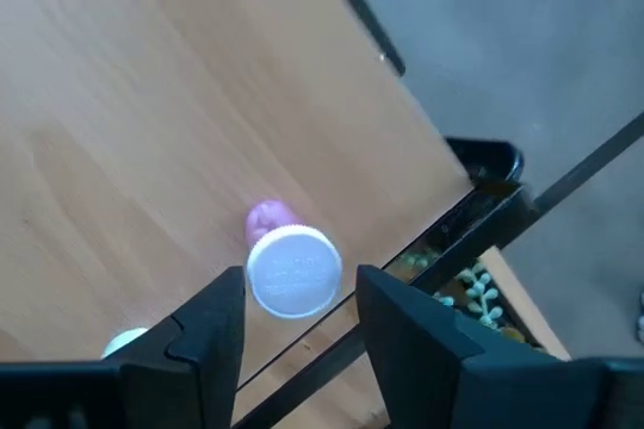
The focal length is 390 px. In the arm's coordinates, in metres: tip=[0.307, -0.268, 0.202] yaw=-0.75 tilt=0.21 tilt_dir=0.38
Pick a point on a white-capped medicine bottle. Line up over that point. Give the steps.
White-capped medicine bottle: at (293, 273)
Spot straight below the gripper: (309, 280)
Gap right in the picture ≈ -0.005 m
Gap up in the picture ≈ 0.004 m
Picture right, in the arm's axes = (cos(yaw), sin(yaw)) = (cos(-0.75), sin(-0.75)) = (0.732, -0.682)
Picture up, in the arm's axes = (-sin(yaw), cos(yaw)) = (0.682, 0.732)
Move = gap right × picture right + gap up × picture up = -0.005 × (0.732, -0.682) + 0.004 × (0.682, 0.732) = (-0.001, 0.006) m
New position = tip + move = (0.307, -0.268) + (-0.001, 0.006) = (0.306, -0.262) m
Length of the move = √((-0.001)² + 0.006²) = 0.006 m
Lined up already (within 0.02 m)? 0.006 < 0.02, so yes
